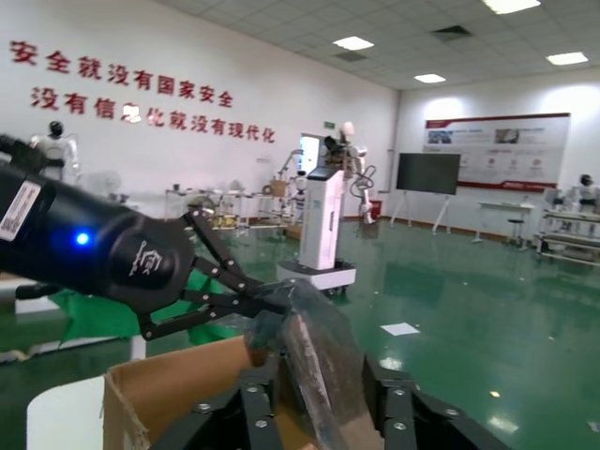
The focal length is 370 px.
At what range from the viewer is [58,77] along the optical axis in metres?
4.775

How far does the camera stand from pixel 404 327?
2.847 metres

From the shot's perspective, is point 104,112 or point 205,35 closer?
point 104,112

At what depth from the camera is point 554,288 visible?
414.6cm

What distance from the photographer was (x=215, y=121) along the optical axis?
6089 millimetres

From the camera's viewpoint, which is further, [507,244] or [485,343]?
[507,244]

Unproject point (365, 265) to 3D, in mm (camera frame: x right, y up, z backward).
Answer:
(773, -470, -4508)

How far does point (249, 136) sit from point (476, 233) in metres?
4.501

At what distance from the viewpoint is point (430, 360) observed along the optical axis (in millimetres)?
2388

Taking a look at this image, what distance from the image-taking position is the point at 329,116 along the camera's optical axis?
7.342 metres

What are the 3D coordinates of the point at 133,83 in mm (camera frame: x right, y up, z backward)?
(-2451, 2090, -5306)

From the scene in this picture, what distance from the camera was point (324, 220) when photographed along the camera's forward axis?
3.242m

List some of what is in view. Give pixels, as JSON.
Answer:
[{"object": "packaging", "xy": [314, 338]}]

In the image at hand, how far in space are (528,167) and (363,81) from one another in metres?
3.604

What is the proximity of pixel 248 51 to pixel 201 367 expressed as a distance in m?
6.554

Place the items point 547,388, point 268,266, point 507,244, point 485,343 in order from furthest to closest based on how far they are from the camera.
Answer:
1. point 507,244
2. point 268,266
3. point 485,343
4. point 547,388

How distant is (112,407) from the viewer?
418 mm

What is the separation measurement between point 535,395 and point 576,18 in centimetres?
477.3
